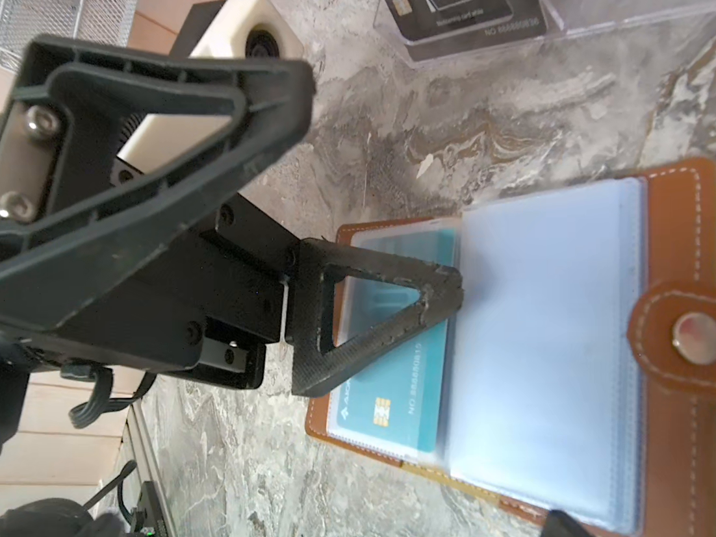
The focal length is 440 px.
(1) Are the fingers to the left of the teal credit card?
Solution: yep
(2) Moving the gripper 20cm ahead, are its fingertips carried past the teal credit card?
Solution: yep
